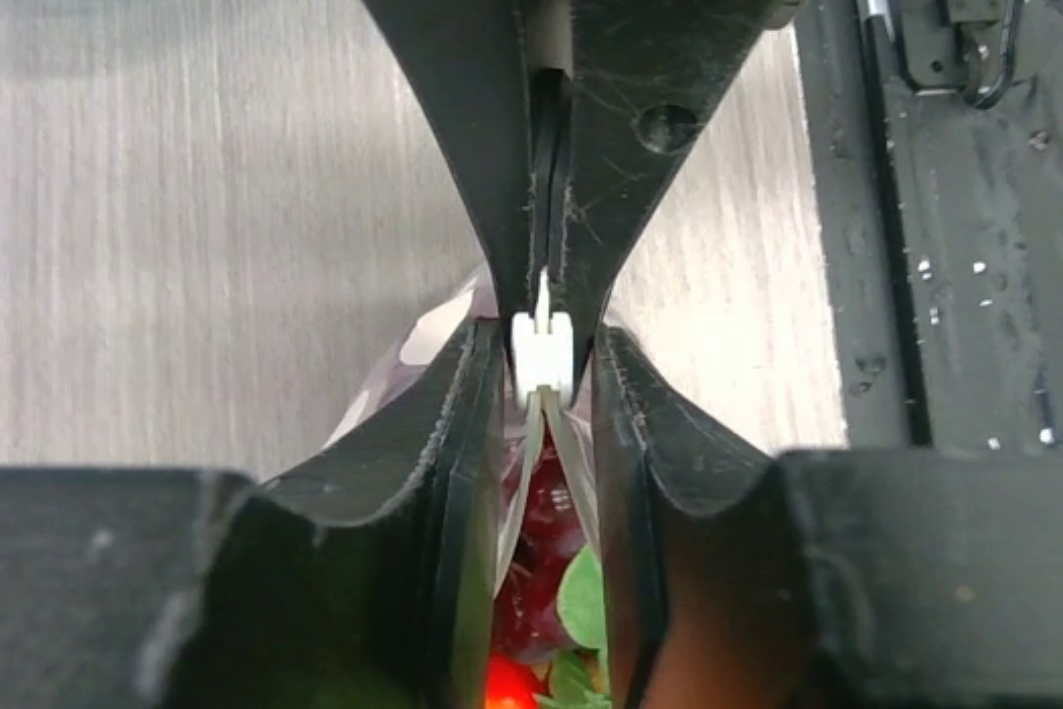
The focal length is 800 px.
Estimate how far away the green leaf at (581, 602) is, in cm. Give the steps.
True span ≈ 2.1 cm
Opposite edges: (581, 554), (581, 645)
Apparent span = 645 - 554 = 91 px
Depth = focal length × true span / apparent span = 800 × 2.1 / 91 = 18.5 cm
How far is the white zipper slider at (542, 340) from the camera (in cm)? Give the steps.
True span ≈ 2.0 cm
Opposite edges: (542, 268), (542, 387)
Apparent span = 387 - 268 = 119 px
Depth = focal length × true span / apparent span = 800 × 2.0 / 119 = 13.4 cm
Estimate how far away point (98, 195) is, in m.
0.36
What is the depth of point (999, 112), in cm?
40.5
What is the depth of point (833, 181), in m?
0.40
